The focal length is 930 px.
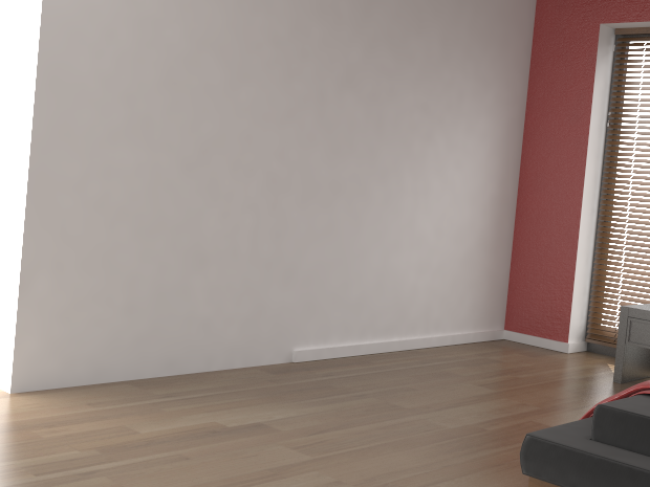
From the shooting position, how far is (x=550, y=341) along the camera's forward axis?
19.4 feet

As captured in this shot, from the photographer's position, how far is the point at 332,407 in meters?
4.00

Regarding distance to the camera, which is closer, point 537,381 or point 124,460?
point 124,460

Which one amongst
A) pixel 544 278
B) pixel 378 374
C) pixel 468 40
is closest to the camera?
pixel 378 374

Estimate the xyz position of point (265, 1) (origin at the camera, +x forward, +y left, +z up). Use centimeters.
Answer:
(449, 28, 117)

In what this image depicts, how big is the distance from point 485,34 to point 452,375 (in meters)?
2.20

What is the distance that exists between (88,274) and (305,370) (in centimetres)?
124

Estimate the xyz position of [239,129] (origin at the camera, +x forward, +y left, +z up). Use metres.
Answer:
(4.48, 0.41, 0.55)

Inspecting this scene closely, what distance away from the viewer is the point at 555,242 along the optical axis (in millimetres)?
5925

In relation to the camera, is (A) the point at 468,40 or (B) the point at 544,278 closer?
(A) the point at 468,40

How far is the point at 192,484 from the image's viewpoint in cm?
293

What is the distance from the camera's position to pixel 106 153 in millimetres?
4011

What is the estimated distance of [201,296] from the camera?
14.6 ft

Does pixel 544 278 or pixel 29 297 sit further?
pixel 544 278

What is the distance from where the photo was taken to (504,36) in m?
5.85

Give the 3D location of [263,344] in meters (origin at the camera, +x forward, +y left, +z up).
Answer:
(4.74, 0.30, -0.51)

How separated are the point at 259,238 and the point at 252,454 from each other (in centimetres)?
156

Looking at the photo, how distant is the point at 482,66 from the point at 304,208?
5.54 feet

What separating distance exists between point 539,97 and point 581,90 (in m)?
0.32

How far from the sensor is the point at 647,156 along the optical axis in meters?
5.64

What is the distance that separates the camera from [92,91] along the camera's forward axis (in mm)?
3934

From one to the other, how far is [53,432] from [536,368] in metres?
2.86

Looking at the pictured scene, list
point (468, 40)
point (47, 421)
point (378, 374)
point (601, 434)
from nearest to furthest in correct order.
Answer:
1. point (601, 434)
2. point (47, 421)
3. point (378, 374)
4. point (468, 40)
